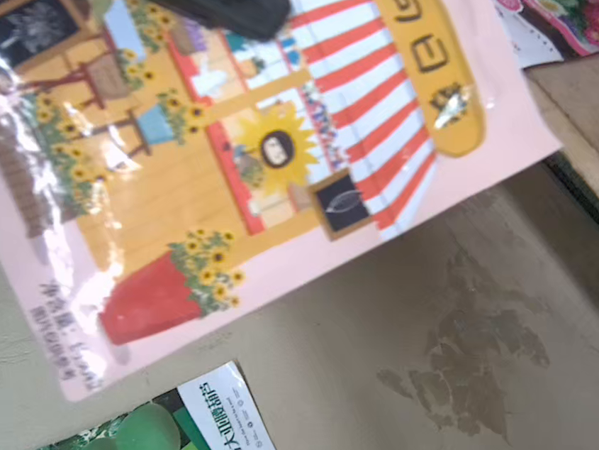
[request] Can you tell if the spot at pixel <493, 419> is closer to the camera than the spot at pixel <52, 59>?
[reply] No.
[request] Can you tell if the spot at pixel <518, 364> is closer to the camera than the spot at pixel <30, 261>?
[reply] No.
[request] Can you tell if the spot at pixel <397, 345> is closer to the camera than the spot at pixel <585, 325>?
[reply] Yes.
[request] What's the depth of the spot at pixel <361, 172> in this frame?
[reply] The camera is separated from the spot at pixel <361, 172> by 15.6 centimetres.
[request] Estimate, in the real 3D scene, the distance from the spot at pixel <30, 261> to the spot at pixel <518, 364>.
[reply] The actual distance between the spot at pixel <30, 261> and the spot at pixel <518, 364> is close to 40.9 centimetres.
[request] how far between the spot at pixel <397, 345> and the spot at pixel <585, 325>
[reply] The distance from the spot at pixel <397, 345> to the spot at pixel <585, 325> is 21.6 centimetres.
